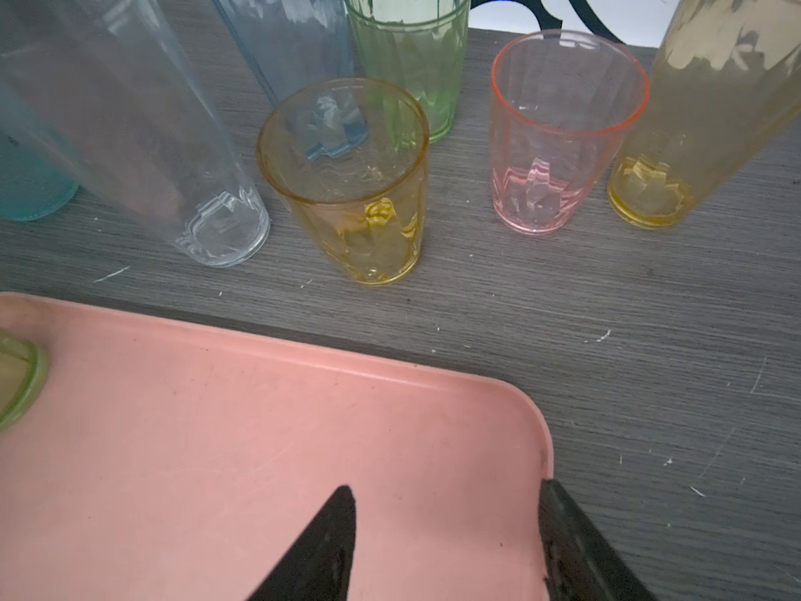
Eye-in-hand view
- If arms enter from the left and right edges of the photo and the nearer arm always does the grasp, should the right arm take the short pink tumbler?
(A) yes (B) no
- A
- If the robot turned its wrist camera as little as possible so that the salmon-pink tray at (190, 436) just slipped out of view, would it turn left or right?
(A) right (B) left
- A
